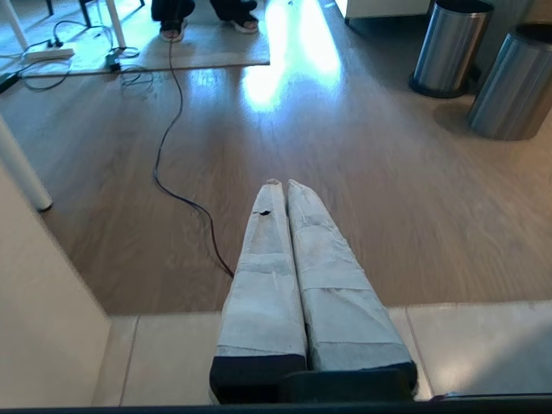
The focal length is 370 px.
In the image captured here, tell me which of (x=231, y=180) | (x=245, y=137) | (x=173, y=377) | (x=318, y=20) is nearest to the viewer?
(x=173, y=377)

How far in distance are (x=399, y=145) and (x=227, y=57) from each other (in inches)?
37.01

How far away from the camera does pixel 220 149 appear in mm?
1272

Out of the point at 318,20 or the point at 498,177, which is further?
the point at 318,20

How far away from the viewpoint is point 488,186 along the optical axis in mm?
1148

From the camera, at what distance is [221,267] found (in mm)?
931

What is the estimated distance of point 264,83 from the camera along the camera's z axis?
5.232 feet

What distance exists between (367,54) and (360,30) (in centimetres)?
29.6

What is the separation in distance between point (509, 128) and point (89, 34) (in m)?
2.012

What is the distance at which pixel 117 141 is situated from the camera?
130.4 centimetres

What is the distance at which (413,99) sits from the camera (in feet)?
4.916

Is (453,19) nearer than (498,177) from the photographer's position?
No

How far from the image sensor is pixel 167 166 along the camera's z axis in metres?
1.206

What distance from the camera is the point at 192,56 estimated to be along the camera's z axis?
1.771 m

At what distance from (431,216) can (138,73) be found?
1367 millimetres

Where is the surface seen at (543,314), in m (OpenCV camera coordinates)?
(0.589, 0.237, 0.858)

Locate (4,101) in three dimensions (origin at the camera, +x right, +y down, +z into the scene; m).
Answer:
(-1.147, -0.446, 1.502)

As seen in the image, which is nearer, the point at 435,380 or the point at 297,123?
the point at 435,380

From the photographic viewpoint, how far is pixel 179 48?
183.1cm

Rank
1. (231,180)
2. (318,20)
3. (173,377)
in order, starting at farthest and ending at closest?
(318,20), (231,180), (173,377)

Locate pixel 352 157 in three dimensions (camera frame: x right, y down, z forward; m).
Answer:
(0.246, -0.161, 1.244)

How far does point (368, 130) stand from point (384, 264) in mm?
579

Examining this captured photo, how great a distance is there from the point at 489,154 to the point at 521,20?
1.528 ft
